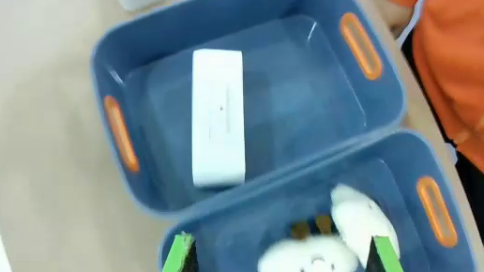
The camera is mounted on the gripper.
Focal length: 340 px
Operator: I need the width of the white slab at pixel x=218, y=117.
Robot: 4.7 cm
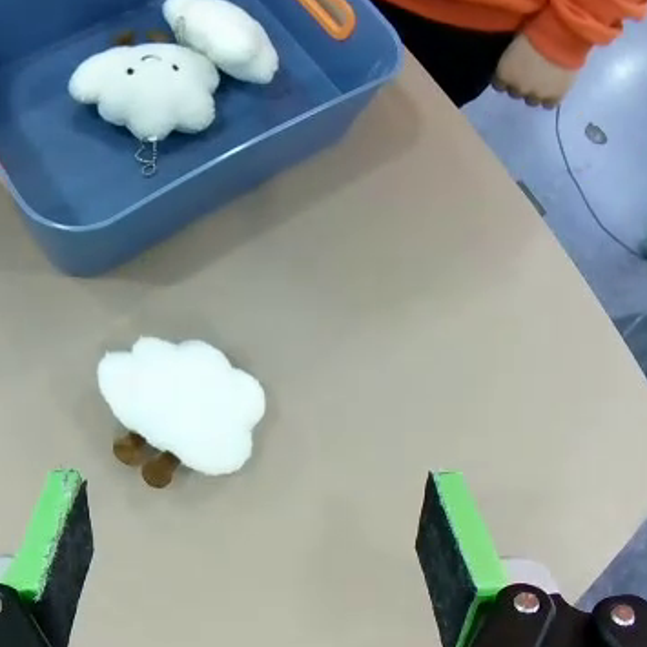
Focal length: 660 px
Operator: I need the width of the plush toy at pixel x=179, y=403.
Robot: 8.7 cm
